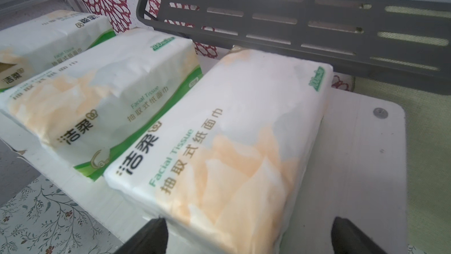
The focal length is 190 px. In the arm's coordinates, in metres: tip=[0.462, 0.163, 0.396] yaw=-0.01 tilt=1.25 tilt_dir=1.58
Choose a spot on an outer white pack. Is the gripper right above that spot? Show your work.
Outer white pack: at (88, 106)
Spot straight below the gripper: (249, 231)
Error right in the picture ≈ -0.112 m
Error up in the picture ≈ 0.069 m
Picture right, in the arm's axes = (cos(yaw), sin(yaw)) = (cos(-0.01), sin(-0.01)) = (1.000, -0.010)
Picture up, in the arm's axes = (-sin(yaw), cos(yaw)) = (0.010, 1.000)
Move = error right × picture right + error up × picture up = -0.112 × (1.000, -0.010) + 0.069 × (0.010, 1.000) = (-0.111, 0.070) m
Goal = tip + move = (0.462, 0.163) + (-0.111, 0.070) = (0.351, 0.233) m
Length of the move = √((-0.111)² + 0.070²) = 0.131 m
Lined up (within 0.02 m)? 0.131 ≥ 0.02, so no
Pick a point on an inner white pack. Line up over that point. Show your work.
Inner white pack: at (73, 31)
Spot straight below the gripper: (249, 231)
Error right in the picture ≈ -0.210 m
Error up in the picture ≈ 0.200 m
Picture right, in the arm's axes = (cos(yaw), sin(yaw)) = (cos(-0.01), sin(-0.01)) = (1.000, -0.010)
Picture up, in the arm's axes = (-sin(yaw), cos(yaw)) = (0.010, 1.000)
Move = error right × picture right + error up × picture up = -0.210 × (1.000, -0.010) + 0.200 × (0.010, 1.000) = (-0.208, 0.202) m
Goal = tip + move = (0.462, 0.163) + (-0.208, 0.202) = (0.254, 0.365) m
Length of the move = √((-0.208)² + 0.202²) = 0.290 m
Already lined up (within 0.02 m)? 0.290 ≥ 0.02, so no
